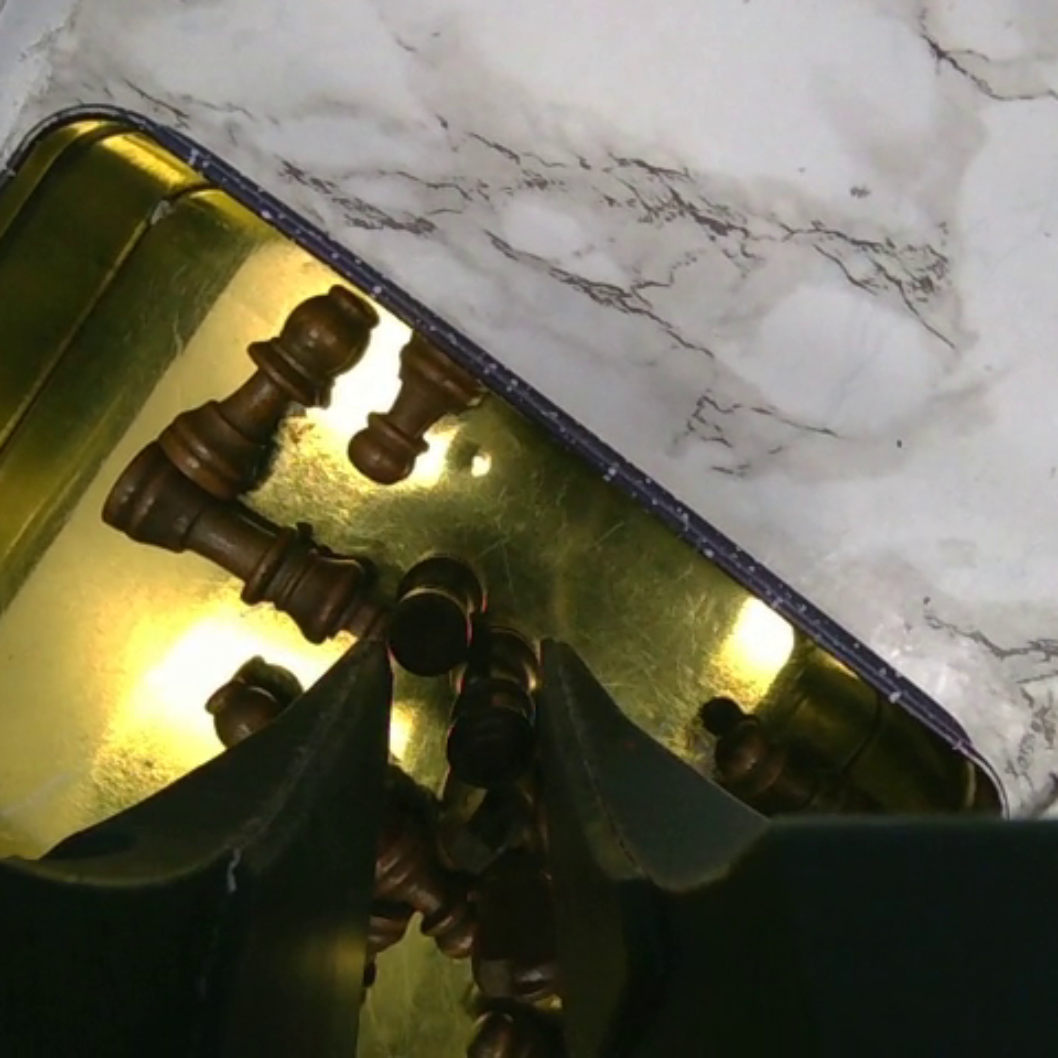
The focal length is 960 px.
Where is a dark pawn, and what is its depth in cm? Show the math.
Location: (439, 607)
Opposite edges: (395, 601), (472, 628)
Span in the image = sqrt((472 - 395)^2 + (628 - 601)^2) = 82 px
Physical span ≈ 1.3 cm
Distance from the camera = focal length * physical span / span in the image = 960 * 1.3 / 82 = 15.2 cm
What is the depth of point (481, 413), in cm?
18.1
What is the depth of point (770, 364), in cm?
18.1
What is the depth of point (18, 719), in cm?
19.1
